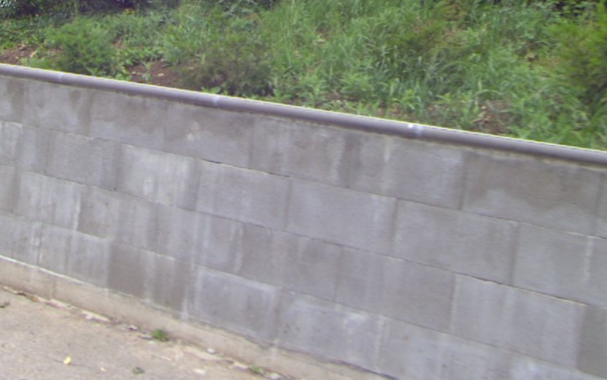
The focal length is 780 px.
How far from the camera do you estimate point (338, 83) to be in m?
5.62

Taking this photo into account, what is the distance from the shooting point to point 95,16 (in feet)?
22.9

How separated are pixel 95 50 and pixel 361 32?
6.66 feet

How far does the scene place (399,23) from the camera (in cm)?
626

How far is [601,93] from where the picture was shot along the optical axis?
452 cm

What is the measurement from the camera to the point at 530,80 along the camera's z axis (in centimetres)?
522

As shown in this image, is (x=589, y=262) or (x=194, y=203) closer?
(x=589, y=262)

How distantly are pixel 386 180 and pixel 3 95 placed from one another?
90.7 inches

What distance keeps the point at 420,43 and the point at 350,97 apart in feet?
2.02

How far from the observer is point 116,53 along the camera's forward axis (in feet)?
19.9

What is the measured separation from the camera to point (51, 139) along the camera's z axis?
13.8 ft

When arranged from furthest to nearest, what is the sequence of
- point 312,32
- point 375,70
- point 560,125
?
point 312,32 > point 375,70 > point 560,125

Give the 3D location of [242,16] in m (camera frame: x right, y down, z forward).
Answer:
(-0.51, -1.40, 6.41)

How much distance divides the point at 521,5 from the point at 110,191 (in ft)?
12.6

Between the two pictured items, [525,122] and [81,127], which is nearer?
[81,127]

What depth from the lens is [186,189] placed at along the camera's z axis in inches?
153

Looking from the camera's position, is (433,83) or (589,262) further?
(433,83)

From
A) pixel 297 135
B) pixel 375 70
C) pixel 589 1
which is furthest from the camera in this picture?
pixel 589 1

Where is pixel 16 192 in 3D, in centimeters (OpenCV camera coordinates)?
(-165, 3, 431)

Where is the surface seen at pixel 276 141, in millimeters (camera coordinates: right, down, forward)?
(-130, -221, 3677)

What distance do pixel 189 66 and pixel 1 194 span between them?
5.69 ft

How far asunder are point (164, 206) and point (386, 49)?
86.1 inches

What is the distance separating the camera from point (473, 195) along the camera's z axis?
3345mm
